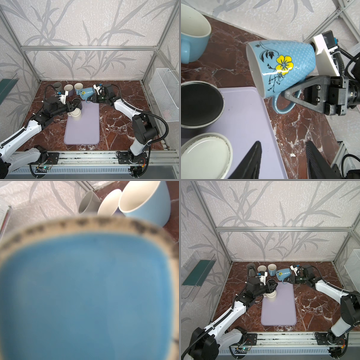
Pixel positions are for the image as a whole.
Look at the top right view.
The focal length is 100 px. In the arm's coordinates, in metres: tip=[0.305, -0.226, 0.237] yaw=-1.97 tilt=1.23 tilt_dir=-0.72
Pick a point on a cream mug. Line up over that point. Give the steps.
Cream mug: pixel (203, 156)
Spot straight below the gripper: (229, 158)
Offset right in the picture ≈ -0.042 m
Offset up in the picture ≈ 0.001 m
Picture right, in the arm's axes = (cos(yaw), sin(yaw)) = (cos(-1.97), sin(-1.97)) = (-0.389, -0.921)
Picture up, in the arm's axes = (-sin(yaw), cos(yaw)) = (0.921, -0.389)
Move = offset right × picture right + offset up × picture up = -0.042 × (-0.389, -0.921) + 0.001 × (0.921, -0.389) = (0.017, 0.038) m
Target = tip + move = (0.305, -0.226) + (0.017, 0.038) = (0.322, -0.188) m
Length of the move = √(0.017² + 0.038²) = 0.042 m
Lined up to begin with (within 0.02 m)? 0.042 ≥ 0.02, so no
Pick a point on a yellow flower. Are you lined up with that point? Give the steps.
Yellow flower: pixel (283, 68)
Spot straight below the gripper: (229, 158)
Offset right in the picture ≈ -0.007 m, after correcting for the viewing angle (in raw pixels, the point is right of the landing spot)
Offset up in the picture ≈ 0.087 m
Picture right, in the arm's axes = (cos(yaw), sin(yaw)) = (cos(-1.97), sin(-1.97)) = (-0.389, -0.921)
Picture up, in the arm's axes = (-sin(yaw), cos(yaw)) = (0.921, -0.389)
Move = offset right × picture right + offset up × picture up = -0.007 × (-0.389, -0.921) + 0.087 × (0.921, -0.389) = (0.083, -0.027) m
Target = tip + move = (0.305, -0.226) + (0.083, -0.027) = (0.388, -0.253) m
Length of the move = √(0.083² + (-0.027)²) = 0.087 m
Lined up (within 0.02 m)? 0.087 ≥ 0.02, so no
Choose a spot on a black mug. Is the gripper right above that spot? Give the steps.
Black mug: pixel (193, 103)
Spot straight below the gripper: (229, 158)
Offset right in the picture ≈ -0.084 m
Offset up in the picture ≈ 0.068 m
Picture right, in the arm's axes = (cos(yaw), sin(yaw)) = (cos(-1.97), sin(-1.97)) = (-0.389, -0.921)
Picture up, in the arm's axes = (-sin(yaw), cos(yaw)) = (0.921, -0.389)
Move = offset right × picture right + offset up × picture up = -0.084 × (-0.389, -0.921) + 0.068 × (0.921, -0.389) = (0.095, 0.051) m
Target = tip + move = (0.305, -0.226) + (0.095, 0.051) = (0.400, -0.175) m
Length of the move = √(0.095² + 0.051²) = 0.108 m
Lined up (within 0.02 m)? 0.108 ≥ 0.02, so no
